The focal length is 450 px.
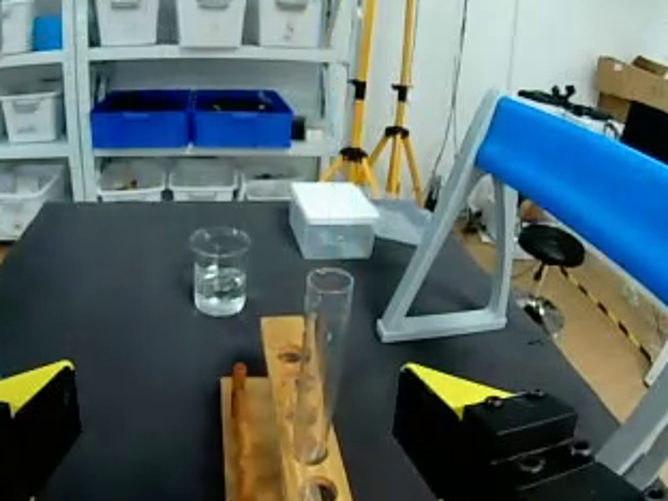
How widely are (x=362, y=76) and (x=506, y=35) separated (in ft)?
4.583

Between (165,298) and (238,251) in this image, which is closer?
(238,251)

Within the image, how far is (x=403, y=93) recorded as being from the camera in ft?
6.575

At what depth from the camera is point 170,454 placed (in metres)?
0.318

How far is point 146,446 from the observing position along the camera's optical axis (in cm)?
31.9

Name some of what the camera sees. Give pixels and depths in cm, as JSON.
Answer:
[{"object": "tube", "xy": [320, 354], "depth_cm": 21.1}, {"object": "tip box", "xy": [332, 219], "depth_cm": 60.3}]

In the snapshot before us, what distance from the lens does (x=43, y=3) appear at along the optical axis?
1.618 meters

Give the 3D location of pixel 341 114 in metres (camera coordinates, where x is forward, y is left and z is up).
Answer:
(2.293, -0.053, 0.704)

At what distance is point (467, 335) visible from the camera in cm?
50.9

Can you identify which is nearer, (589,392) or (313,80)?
(589,392)

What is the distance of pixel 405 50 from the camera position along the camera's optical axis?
6.411 feet

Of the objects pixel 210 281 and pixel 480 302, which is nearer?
pixel 210 281

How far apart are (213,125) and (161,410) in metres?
1.542

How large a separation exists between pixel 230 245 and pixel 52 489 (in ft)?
1.050

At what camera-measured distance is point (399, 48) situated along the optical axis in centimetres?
231.4

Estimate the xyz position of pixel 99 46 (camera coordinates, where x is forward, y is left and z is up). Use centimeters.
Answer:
(160.1, 97.8, 88.0)

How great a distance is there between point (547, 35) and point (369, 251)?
9.118 ft

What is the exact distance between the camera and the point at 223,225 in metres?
0.691
